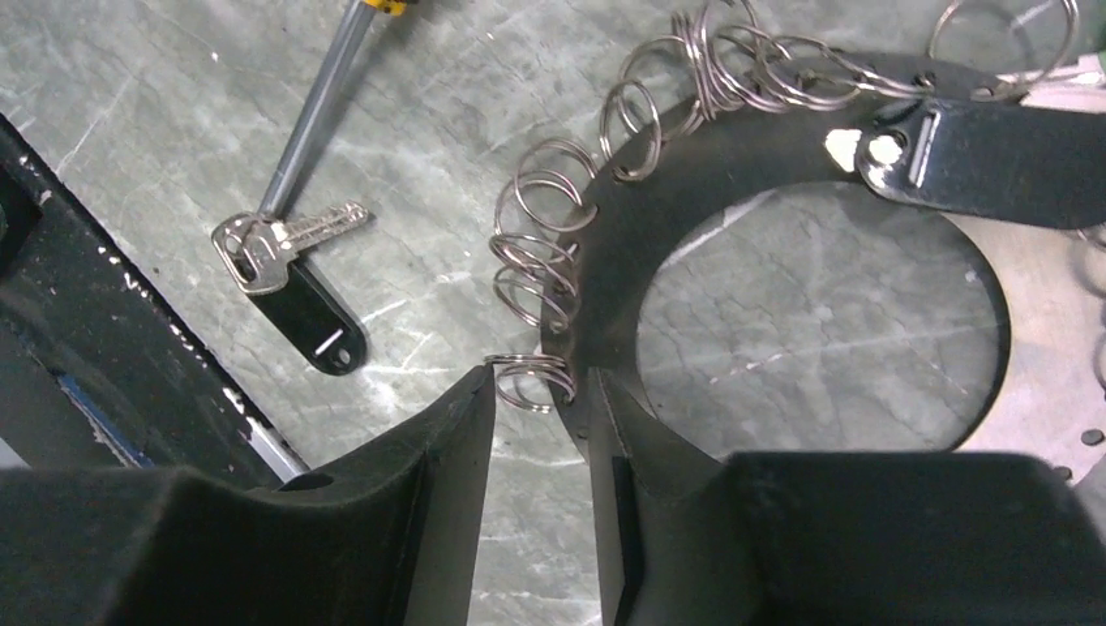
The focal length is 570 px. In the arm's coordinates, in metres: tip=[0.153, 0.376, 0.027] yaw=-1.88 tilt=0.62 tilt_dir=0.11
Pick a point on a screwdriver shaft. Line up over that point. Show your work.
Screwdriver shaft: pixel (313, 111)
Spot straight below the gripper: (557, 360)
Gap right in the image ≈ -0.064 m
Gap up in the image ≈ 0.068 m
Image right, in the arm's axes = (cos(yaw), sin(yaw)) = (cos(-1.88), sin(-1.88)) = (-0.304, -0.953)
Image up, in the arm's axes = (-sin(yaw), cos(yaw)) = (0.953, -0.304)
Move = gap right × image right + gap up × image up = -0.064 × (-0.304, -0.953) + 0.068 × (0.953, -0.304) = (0.084, 0.040) m
Goal = tip + move = (0.153, 0.376) + (0.084, 0.040) = (0.237, 0.416) m
Distance to move = √(0.084² + 0.040²) = 0.093 m
Lined up before moving (within 0.02 m)? 0.093 ≥ 0.02, so no
